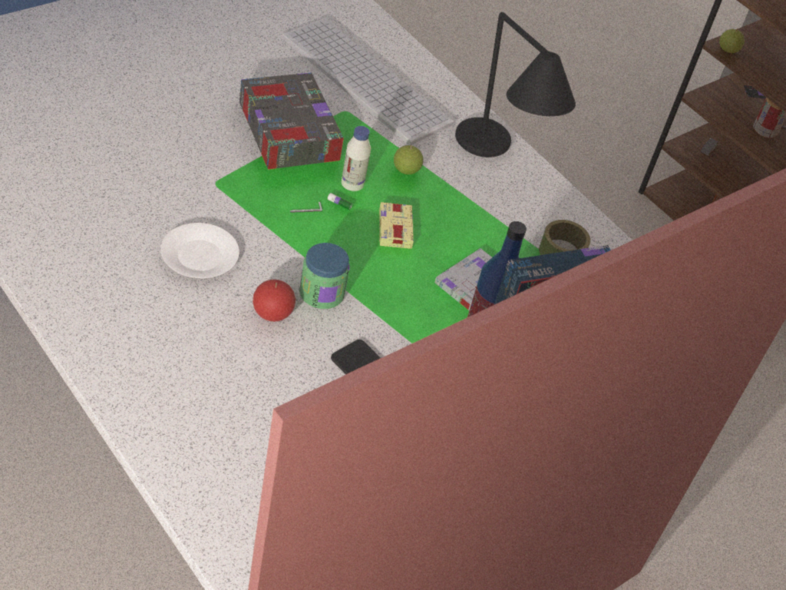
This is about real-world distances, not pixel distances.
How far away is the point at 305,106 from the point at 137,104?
0.35m

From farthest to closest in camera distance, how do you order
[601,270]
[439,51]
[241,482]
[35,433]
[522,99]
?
[439,51] > [35,433] > [522,99] > [241,482] > [601,270]

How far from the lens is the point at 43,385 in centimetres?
307.7

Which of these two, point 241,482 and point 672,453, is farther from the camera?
point 672,453

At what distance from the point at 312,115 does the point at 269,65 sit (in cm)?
26.0

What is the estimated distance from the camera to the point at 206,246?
2359mm

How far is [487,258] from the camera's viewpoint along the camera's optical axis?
2.44 m

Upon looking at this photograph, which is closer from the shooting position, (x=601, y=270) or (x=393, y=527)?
(x=601, y=270)

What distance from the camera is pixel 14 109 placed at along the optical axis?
2542mm

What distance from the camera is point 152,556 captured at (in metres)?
2.81

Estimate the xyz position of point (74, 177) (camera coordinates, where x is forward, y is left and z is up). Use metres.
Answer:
(2.436, 0.619, 0.227)

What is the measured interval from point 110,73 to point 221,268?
61.8 cm

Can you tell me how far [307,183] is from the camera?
2.53 metres

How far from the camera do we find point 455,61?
4252 mm

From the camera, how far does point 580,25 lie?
451.5 centimetres

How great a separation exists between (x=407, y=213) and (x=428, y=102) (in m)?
0.38

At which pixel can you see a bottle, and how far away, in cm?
[356, 160], 247.5 cm

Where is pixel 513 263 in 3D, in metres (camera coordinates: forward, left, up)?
(2.045, -0.196, 0.052)
